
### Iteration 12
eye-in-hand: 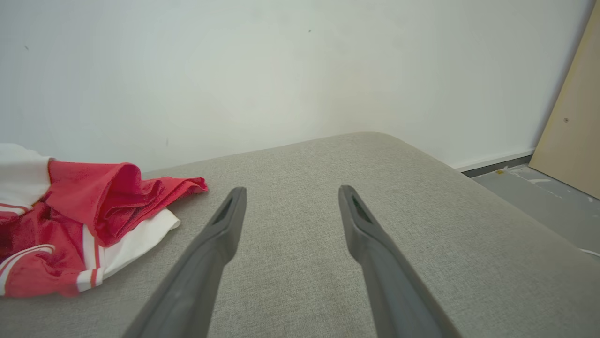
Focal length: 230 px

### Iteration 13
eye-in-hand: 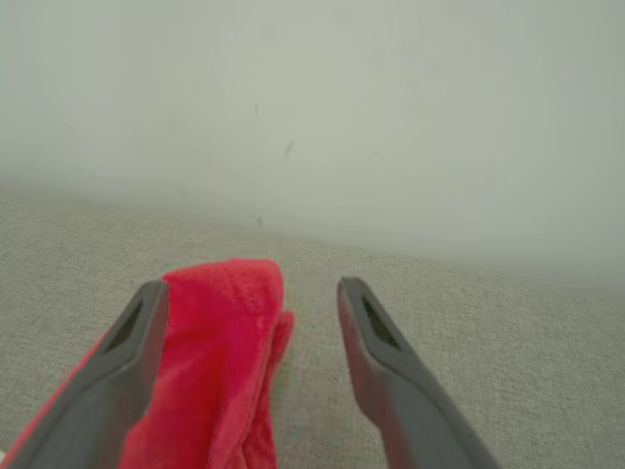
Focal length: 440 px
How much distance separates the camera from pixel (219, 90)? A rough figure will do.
Approximately 41 centimeters

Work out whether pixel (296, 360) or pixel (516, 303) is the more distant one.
Pixel (516, 303)

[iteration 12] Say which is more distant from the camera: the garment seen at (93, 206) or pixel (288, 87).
Pixel (288, 87)

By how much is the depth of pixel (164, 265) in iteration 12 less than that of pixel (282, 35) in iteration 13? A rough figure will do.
16 centimeters

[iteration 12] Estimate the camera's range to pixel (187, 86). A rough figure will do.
Approximately 51 centimeters

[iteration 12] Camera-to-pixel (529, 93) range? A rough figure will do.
Approximately 72 centimeters

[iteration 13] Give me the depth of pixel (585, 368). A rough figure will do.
Approximately 22 centimeters

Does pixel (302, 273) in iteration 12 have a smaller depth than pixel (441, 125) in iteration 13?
Yes

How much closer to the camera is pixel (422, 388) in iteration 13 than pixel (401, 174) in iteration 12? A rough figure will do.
25 centimeters

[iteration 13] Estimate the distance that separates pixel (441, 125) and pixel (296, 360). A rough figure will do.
Approximately 27 centimeters

